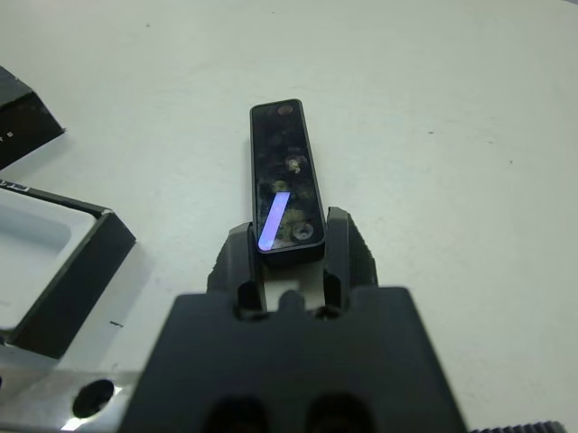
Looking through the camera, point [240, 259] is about 8.6 centimetres away.
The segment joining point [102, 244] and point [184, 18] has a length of 23.2 centimetres.
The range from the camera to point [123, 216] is 11.8 centimetres.
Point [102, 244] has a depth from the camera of 9.5 centimetres.
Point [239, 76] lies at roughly 18.4 centimetres from the camera.
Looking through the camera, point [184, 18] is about 22.8 centimetres away.
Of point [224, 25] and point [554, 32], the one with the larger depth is point [554, 32].
